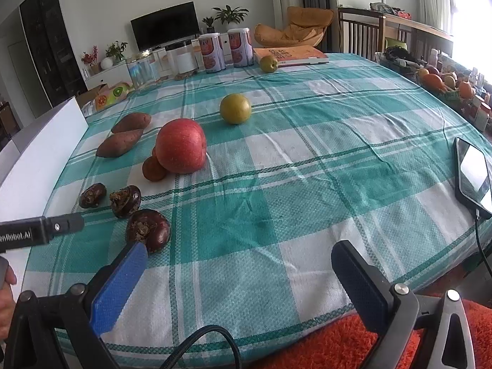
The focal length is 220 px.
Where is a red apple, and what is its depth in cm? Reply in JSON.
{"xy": [181, 146], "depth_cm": 23.3}
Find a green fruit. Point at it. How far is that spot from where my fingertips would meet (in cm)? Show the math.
Where the fingertips would meet: pixel (239, 239), depth ≈ 12.9 cm
Green fruit: pixel (235, 109), depth ≈ 32.4 cm
Ahead = object depth - fingertip depth = 32.4 - 12.9 = 19.5 cm
Right of the fingertips ≈ -0.4 cm
Down from the fingertips ≈ -14.3 cm
Distance = √(ahead² + right² + down²) = √(19.5² + (-0.4)² + (-14.3)²) = 24.2 cm
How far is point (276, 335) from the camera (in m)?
0.129
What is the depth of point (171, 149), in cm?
23.4
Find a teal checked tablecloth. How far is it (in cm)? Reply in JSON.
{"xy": [306, 183], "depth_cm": 23.0}
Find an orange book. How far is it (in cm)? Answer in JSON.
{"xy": [291, 55], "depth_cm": 55.8}
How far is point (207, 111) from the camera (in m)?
0.399
